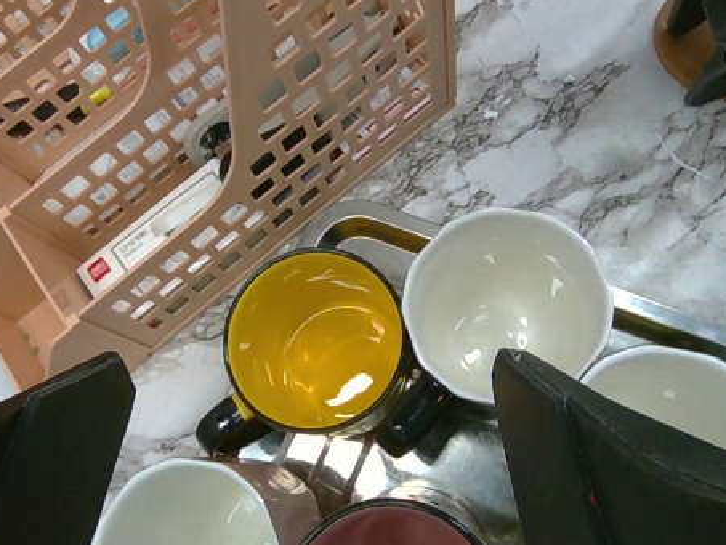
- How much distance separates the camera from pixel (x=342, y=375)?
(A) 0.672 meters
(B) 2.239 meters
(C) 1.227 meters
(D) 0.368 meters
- D
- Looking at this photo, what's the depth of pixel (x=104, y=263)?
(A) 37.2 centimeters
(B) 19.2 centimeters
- A
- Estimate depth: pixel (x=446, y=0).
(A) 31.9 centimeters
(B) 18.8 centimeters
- A
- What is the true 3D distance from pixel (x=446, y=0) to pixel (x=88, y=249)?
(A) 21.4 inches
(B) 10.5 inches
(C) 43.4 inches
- B
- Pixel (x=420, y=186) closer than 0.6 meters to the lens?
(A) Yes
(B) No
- A
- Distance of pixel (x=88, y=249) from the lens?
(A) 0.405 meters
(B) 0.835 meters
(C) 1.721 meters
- A
